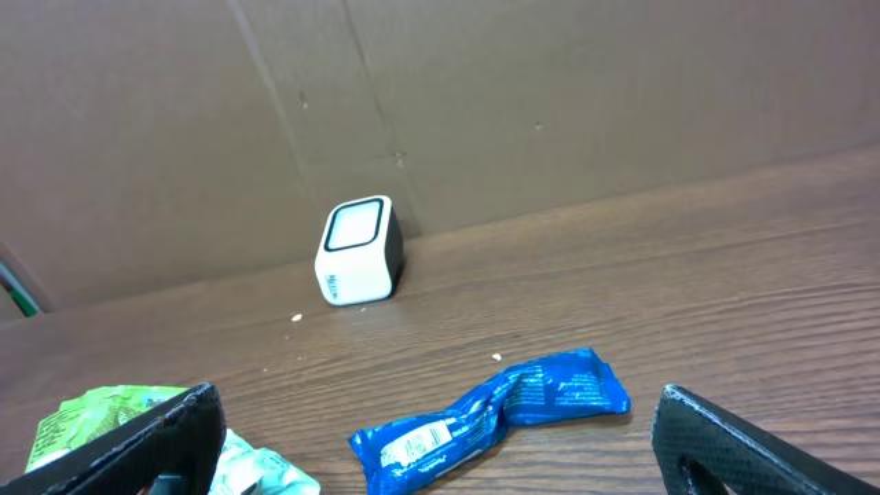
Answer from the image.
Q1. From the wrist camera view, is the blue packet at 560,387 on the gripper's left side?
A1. no

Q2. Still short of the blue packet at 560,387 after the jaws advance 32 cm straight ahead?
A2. no

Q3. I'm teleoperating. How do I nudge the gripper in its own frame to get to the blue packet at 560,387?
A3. right by 8.2 cm, down by 13.9 cm and forward by 16.1 cm

